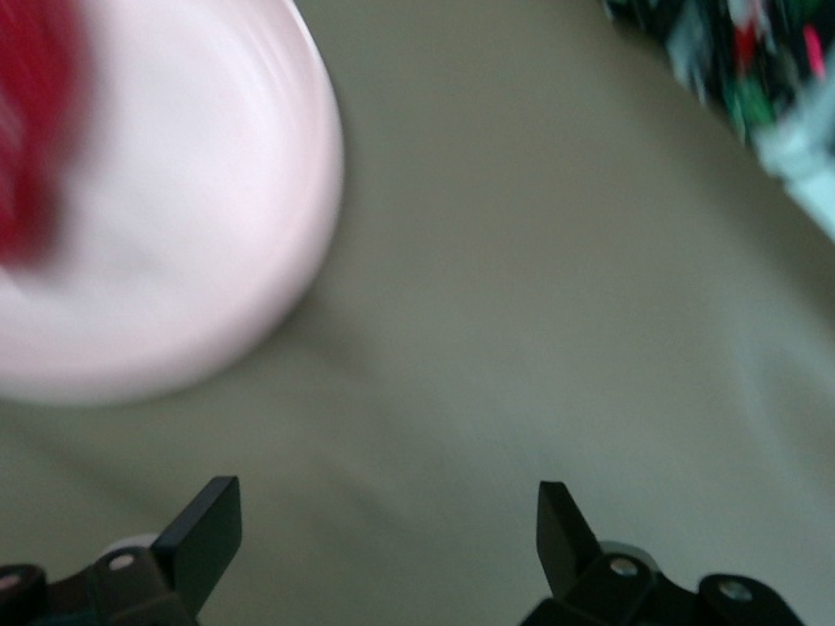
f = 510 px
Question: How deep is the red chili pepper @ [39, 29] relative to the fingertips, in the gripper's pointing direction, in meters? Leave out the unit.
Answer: 0.05

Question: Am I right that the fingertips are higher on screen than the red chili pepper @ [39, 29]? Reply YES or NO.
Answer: NO

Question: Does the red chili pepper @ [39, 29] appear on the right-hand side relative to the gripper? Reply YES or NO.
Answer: NO

